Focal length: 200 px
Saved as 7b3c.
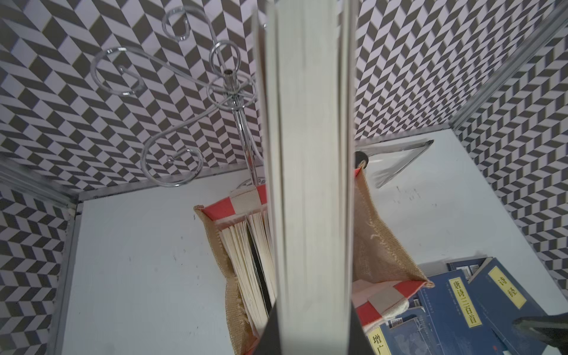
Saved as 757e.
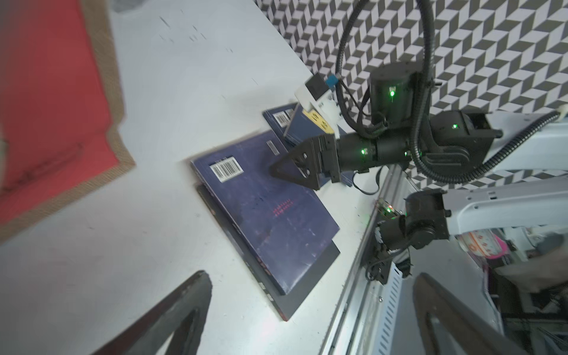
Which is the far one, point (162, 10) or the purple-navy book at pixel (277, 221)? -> point (162, 10)
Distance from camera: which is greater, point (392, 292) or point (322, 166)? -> point (392, 292)
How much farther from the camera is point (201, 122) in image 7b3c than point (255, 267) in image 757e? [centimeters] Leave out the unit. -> 17.9
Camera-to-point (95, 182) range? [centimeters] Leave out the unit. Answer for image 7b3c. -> 51.0
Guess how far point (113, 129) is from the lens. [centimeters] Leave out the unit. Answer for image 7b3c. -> 41.4
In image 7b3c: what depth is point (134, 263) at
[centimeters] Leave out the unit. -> 45.7
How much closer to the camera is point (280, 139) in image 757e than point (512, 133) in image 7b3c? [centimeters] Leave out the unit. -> 18.9
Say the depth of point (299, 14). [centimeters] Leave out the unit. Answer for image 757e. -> 60.9
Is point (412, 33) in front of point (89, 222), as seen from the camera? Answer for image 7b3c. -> Yep
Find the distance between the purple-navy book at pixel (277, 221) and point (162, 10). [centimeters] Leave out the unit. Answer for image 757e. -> 45.7
